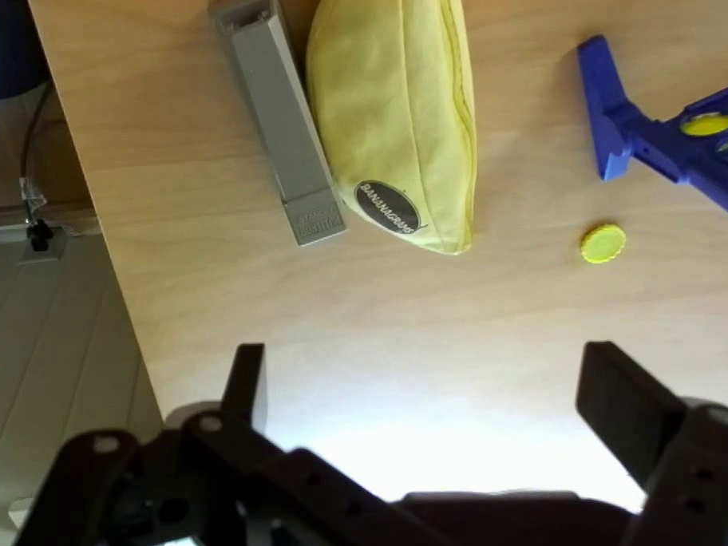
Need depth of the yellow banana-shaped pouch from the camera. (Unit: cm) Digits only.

30.5

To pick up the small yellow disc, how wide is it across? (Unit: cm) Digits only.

3.4

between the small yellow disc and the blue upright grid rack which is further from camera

small yellow disc

